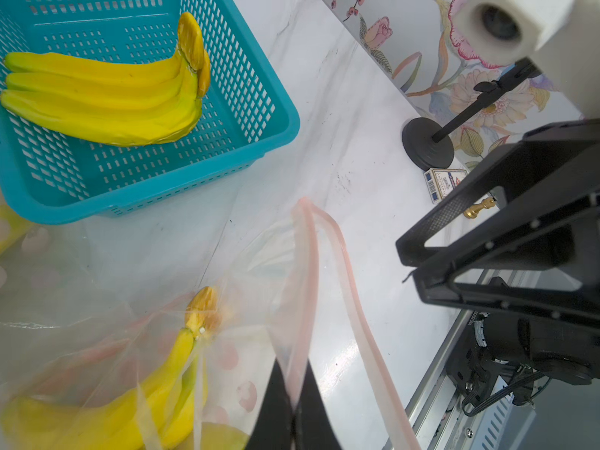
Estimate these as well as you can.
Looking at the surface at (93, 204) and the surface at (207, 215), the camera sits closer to the surface at (93, 204).
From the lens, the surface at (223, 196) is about 33.9 centimetres away.
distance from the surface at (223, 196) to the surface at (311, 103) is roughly 23.2 centimetres
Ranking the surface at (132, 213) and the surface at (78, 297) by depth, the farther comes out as the surface at (132, 213).
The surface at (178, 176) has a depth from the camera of 22.3 centimetres.
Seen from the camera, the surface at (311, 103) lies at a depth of 44.4 centimetres.
